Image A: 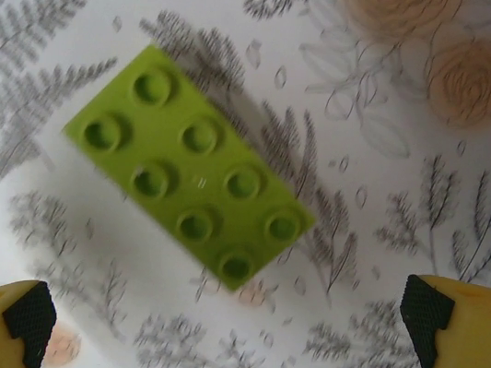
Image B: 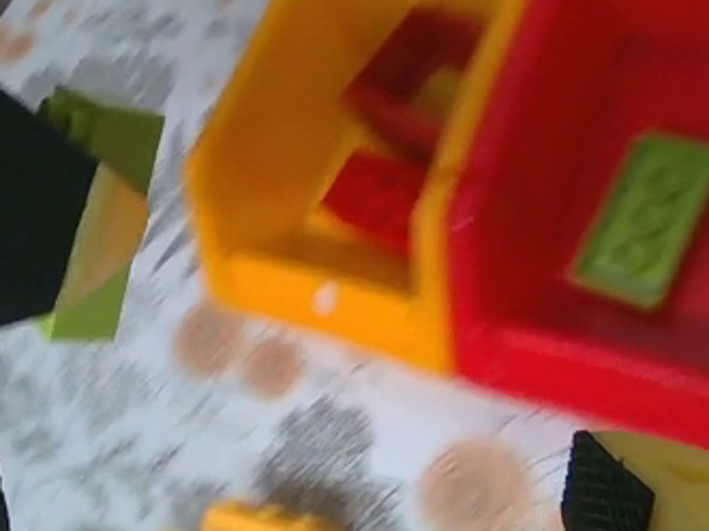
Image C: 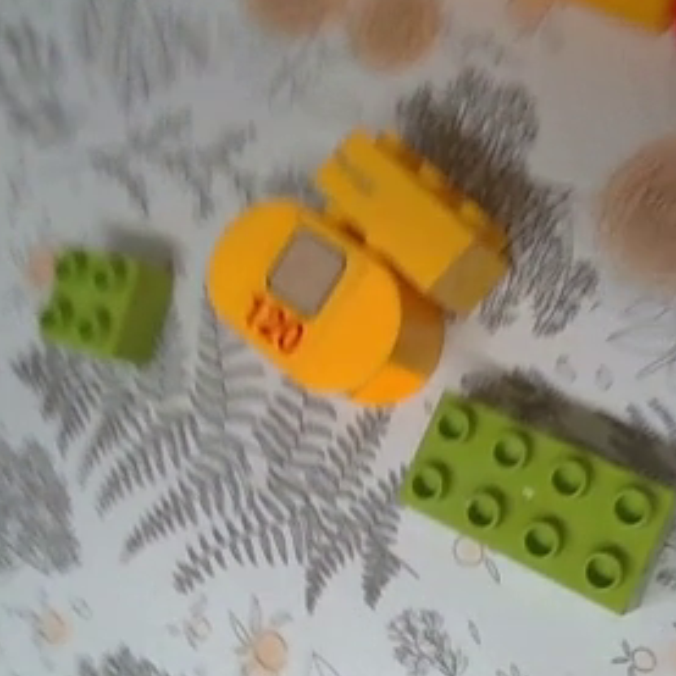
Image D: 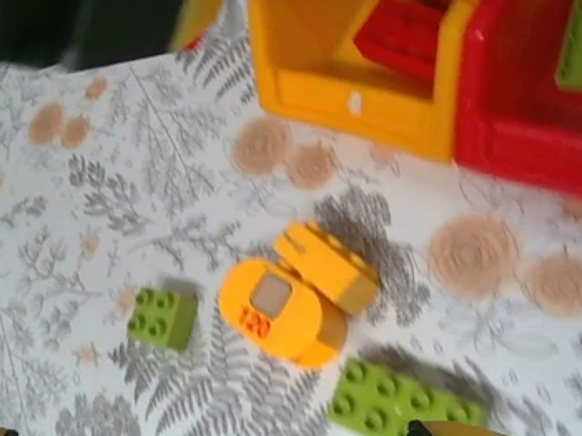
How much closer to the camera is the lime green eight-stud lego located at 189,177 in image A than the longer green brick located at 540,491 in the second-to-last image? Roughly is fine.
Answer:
14 cm.
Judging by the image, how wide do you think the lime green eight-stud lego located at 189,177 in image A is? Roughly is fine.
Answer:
3 cm.
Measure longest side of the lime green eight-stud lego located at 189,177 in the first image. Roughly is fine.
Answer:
6 cm.
